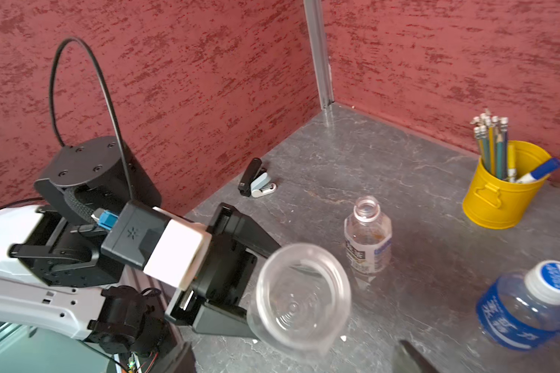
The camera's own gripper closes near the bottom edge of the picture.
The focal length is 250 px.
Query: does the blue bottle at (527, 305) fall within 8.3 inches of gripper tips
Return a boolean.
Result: False
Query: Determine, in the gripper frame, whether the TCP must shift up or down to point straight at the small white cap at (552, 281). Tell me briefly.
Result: Shift down.
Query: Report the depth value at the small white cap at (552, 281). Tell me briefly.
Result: The depth is 8.4 inches.
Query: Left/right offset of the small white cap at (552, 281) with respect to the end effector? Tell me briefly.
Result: Probably 8.8 inches to the right.
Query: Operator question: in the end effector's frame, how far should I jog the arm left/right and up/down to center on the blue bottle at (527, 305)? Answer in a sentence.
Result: It's 8.9 inches to the right and 3.6 inches down in the gripper's frame.
